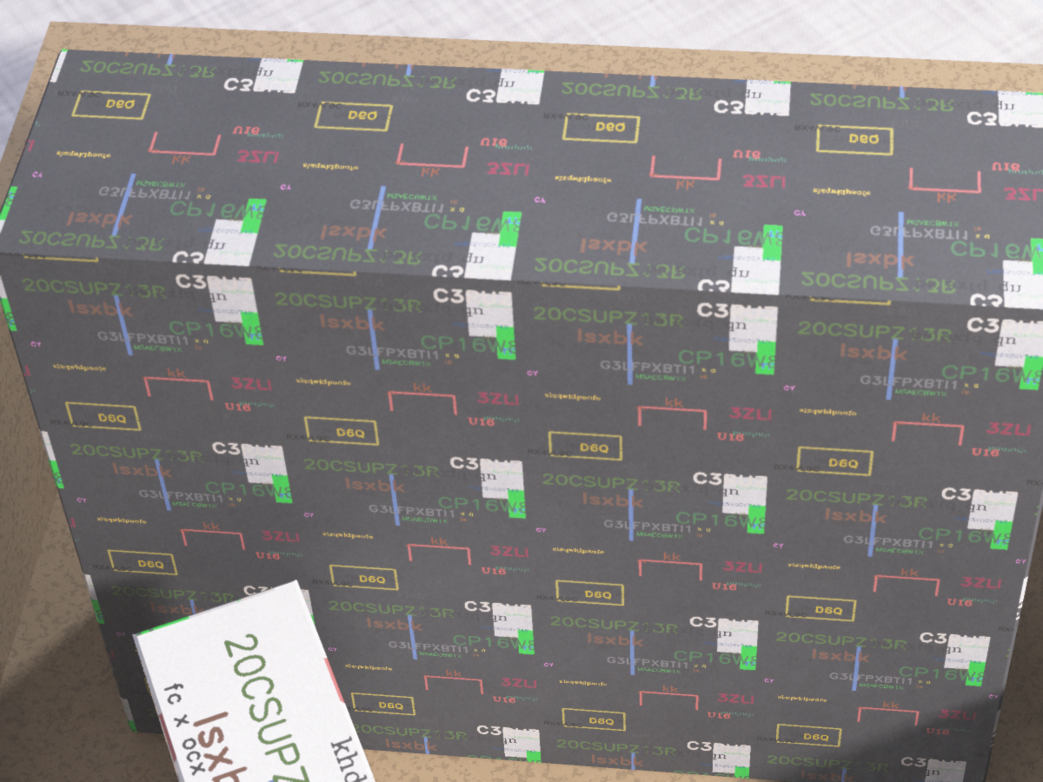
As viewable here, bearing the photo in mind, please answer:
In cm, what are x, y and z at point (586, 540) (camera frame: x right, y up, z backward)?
(1.4, -3.2, -49.6)

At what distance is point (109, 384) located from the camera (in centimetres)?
47.5

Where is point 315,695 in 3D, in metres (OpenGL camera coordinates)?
(-0.042, -0.062, -0.472)

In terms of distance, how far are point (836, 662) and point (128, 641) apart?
16.4cm

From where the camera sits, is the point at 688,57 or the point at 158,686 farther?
the point at 688,57

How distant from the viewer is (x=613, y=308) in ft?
1.447

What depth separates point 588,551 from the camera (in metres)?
0.499

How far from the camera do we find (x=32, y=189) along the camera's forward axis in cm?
46.0

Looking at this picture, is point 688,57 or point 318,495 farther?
point 688,57

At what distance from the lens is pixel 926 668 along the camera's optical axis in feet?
1.697

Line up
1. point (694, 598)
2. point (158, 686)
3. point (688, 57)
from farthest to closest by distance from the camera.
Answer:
point (688, 57) > point (694, 598) > point (158, 686)

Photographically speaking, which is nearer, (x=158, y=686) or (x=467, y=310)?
(x=467, y=310)

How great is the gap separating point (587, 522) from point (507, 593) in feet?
0.108

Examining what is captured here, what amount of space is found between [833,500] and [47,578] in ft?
0.759

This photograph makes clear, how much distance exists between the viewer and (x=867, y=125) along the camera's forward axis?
1.517 ft

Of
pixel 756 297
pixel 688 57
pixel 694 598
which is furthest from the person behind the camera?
pixel 688 57

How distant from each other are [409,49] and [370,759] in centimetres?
19.0

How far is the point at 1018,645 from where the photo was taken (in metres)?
0.582

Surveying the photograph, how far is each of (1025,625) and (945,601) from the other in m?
0.096

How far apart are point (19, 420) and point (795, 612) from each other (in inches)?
8.23

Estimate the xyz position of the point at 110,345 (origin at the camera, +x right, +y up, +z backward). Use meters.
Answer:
(-0.082, 0.009, -0.466)

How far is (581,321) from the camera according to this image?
444 mm

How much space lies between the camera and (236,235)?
17.68 inches
